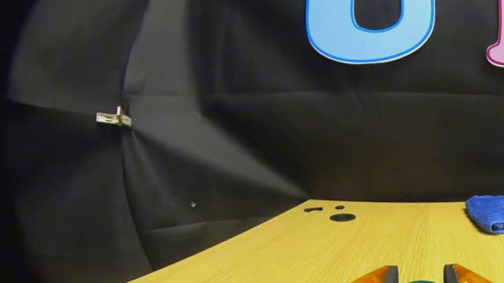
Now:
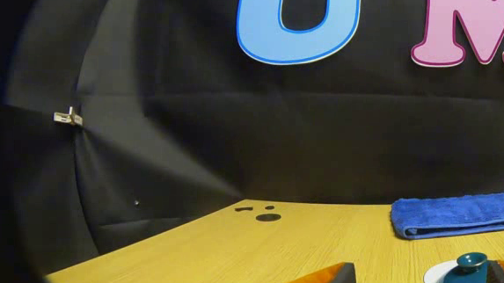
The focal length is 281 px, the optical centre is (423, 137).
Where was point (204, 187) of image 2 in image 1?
[268, 188]
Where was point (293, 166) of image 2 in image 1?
[367, 164]
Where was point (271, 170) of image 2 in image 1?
[343, 169]
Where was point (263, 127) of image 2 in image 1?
[337, 126]
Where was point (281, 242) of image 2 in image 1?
[369, 241]
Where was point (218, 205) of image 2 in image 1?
[284, 206]
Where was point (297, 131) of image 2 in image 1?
[373, 129]
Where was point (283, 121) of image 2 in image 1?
[358, 120]
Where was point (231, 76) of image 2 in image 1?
[300, 76]
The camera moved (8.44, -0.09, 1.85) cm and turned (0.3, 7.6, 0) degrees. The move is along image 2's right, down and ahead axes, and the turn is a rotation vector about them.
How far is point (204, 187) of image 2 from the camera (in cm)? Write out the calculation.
Match in image 1: (268, 188)
Lens distortion: too large to triangulate
Depth by eye ≈ 52.8 cm
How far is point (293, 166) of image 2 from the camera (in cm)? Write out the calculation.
Match in image 1: (367, 164)
Lens distortion: too large to triangulate
Depth by eye ≈ 57.6 cm
